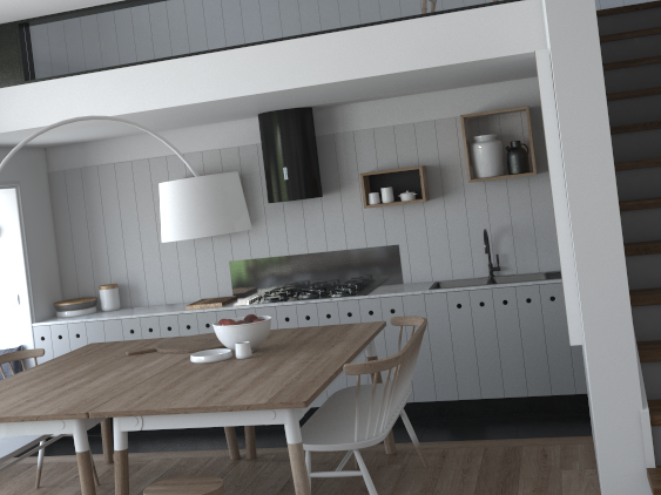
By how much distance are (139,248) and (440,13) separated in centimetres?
356

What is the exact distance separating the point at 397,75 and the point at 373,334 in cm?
156

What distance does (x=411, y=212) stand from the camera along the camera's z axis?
7.89 metres

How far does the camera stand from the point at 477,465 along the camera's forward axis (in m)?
5.68

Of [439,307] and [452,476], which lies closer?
[452,476]

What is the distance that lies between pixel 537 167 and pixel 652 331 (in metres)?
3.21

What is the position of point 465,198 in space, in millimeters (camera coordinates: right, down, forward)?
(981, -363, 7805)

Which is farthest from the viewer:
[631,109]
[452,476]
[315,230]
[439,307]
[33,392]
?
[315,230]

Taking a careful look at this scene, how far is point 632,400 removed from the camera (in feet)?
13.4

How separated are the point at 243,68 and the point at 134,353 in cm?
179

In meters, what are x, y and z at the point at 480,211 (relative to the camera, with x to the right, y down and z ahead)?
(1.09, -0.27, 7.79)

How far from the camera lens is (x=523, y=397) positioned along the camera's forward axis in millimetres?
7284

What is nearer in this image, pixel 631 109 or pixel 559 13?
pixel 559 13

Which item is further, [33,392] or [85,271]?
[85,271]

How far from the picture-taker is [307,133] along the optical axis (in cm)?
767

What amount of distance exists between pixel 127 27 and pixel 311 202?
230 centimetres

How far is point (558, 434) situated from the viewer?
21.9ft

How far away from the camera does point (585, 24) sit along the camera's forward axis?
4007 millimetres

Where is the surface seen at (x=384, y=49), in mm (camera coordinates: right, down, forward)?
(301, -1126, 5930)

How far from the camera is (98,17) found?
6339 mm

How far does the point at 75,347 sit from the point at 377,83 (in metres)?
3.22

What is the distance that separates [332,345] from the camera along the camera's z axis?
17.6ft

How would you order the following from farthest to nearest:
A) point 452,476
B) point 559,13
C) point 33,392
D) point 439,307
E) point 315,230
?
point 315,230 > point 439,307 > point 452,476 > point 33,392 > point 559,13
